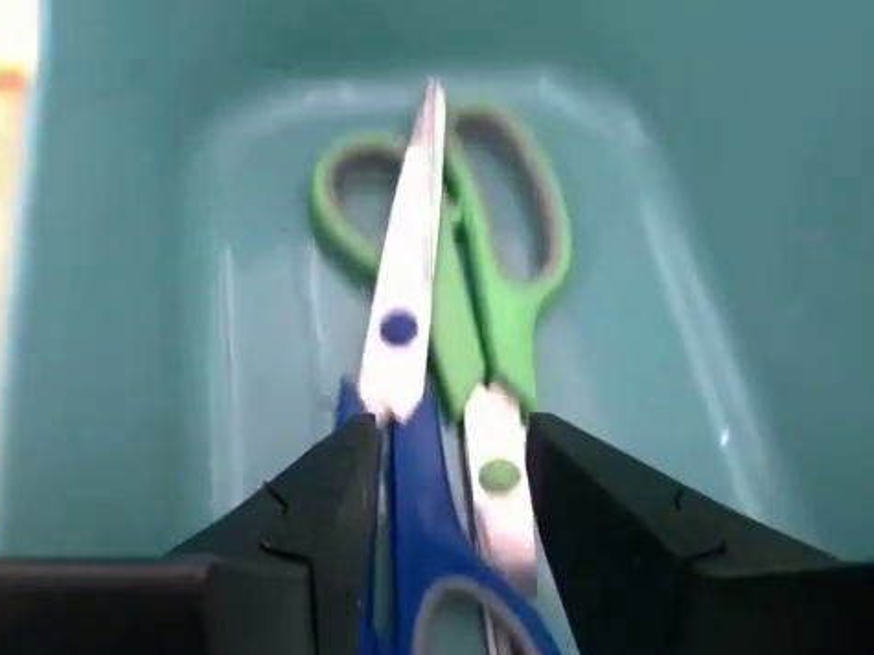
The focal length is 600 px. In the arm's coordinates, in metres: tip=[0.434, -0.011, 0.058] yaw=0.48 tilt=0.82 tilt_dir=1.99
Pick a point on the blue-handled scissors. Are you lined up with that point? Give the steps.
Blue-handled scissors: pixel (418, 488)
Spot straight below the gripper: (429, 474)
Gap right in the image: about -0.003 m
Gap up in the image: about -0.003 m
Image right, in the arm's axes = (cos(yaw), sin(yaw)) = (cos(0.48), sin(0.48)) = (0.887, 0.462)
Image up, in the arm's axes = (-sin(yaw), cos(yaw)) = (-0.462, 0.887)
Move = gap right * image right + gap up * image up = -0.003 * (0.887, 0.462) + (-0.003) * (-0.462, 0.887) = (-0.001, -0.004) m
New position = tip + move = (0.434, -0.011) + (-0.001, -0.004) = (0.433, -0.015) m
Length of the move = sqrt((-0.001)^2 + (-0.004)^2) = 0.004 m
Lined up (within 0.02 m)? 0.004 < 0.02, so yes
